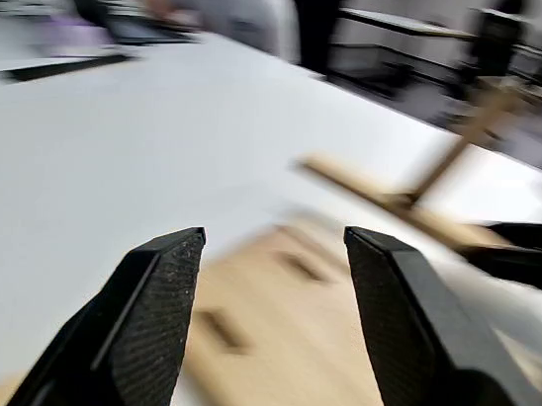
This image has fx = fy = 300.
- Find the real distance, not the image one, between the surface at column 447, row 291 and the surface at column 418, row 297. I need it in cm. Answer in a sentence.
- The straight-line distance between the surface at column 447, row 291 and the surface at column 418, row 297 is 0.7 centimeters.
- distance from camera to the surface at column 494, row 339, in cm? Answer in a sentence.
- The surface at column 494, row 339 sits 5.3 centimeters from the camera.
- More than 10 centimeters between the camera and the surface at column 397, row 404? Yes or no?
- No
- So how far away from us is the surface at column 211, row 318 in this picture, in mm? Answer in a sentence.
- Relative to the camera, the surface at column 211, row 318 sits at a depth of 200 millimeters.
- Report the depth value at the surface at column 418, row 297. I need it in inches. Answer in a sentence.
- In camera coordinates, the surface at column 418, row 297 has a depth of 2.3 inches.
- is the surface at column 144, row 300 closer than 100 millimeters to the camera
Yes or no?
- Yes
